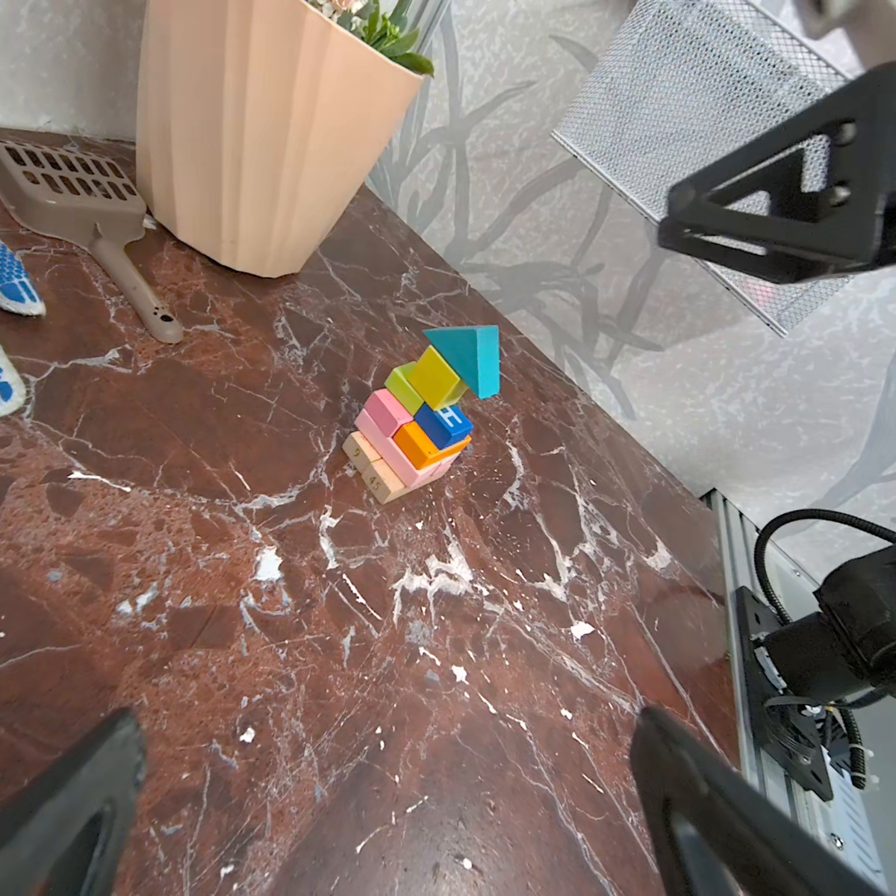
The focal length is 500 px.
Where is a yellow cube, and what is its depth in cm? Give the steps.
Location: (433, 378)
Edge pixels: (417, 362), (455, 403)
Size in the image = √((455 - 417)² + (403 - 362)²) = 56 px
Real size ≈ 3.5 cm
Depth = focal length · real size / size in the image = 500 · 3.5 / 56 = 31.2 cm
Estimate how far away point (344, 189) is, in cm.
40.2
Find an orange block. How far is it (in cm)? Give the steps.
Location: (414, 443)
Edge pixels: (394, 439), (453, 455)
Size in the image = √((453 - 394)² + (455 - 439)²) = 61 px
Real size ≈ 4.2 cm
Depth = focal length · real size / size in the image = 500 · 4.2 / 61 = 34.4 cm
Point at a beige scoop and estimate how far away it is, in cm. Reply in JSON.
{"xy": [70, 194], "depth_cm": 33.2}
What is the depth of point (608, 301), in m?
0.726
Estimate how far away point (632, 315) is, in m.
0.719
